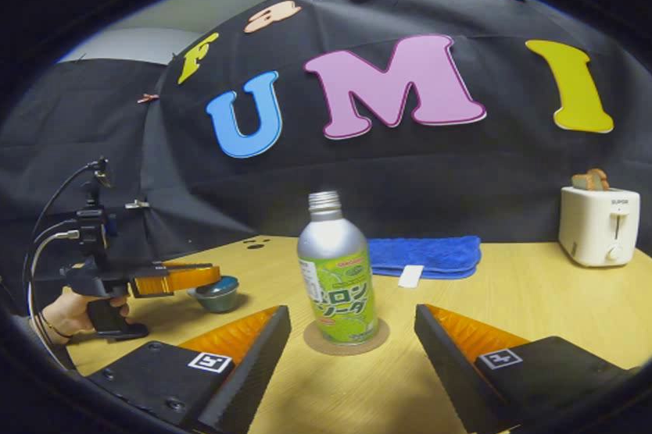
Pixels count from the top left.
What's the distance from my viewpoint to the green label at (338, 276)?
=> About 191 mm
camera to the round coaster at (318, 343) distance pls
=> About 231 mm
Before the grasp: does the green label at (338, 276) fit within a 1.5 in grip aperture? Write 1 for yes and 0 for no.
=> 0
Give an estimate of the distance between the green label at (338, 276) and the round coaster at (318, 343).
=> About 108 mm
